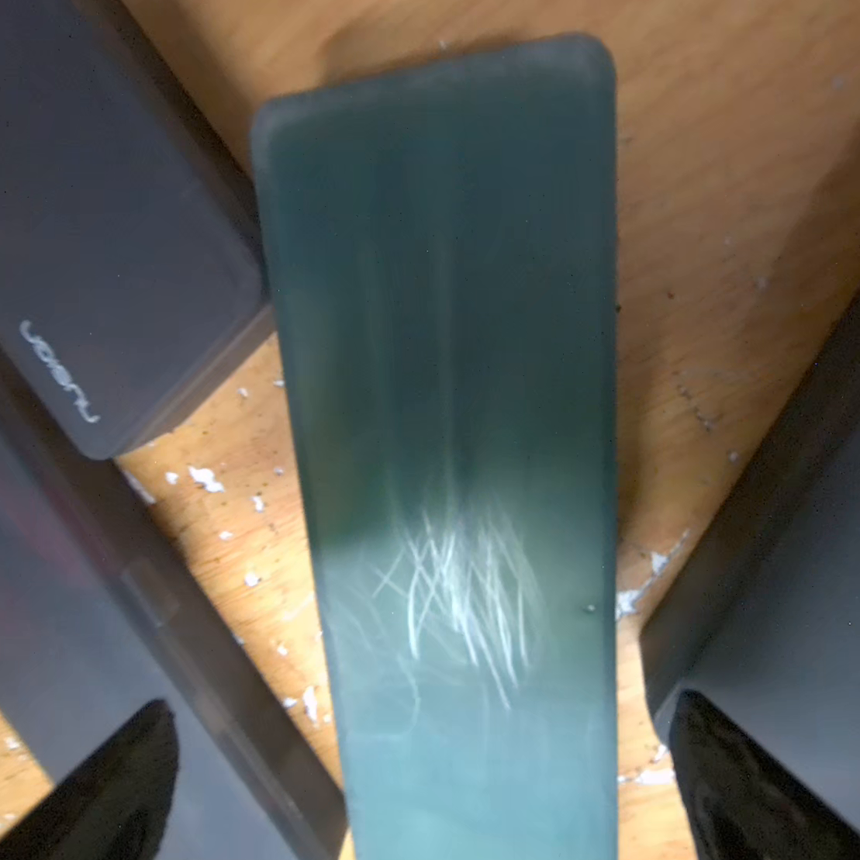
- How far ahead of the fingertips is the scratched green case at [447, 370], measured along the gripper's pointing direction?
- around 0.034 m
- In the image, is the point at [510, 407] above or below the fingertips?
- above
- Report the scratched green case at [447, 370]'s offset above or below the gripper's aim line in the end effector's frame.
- up 0.052 m
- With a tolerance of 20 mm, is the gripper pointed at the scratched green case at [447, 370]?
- no
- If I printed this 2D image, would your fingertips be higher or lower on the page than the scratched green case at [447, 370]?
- lower
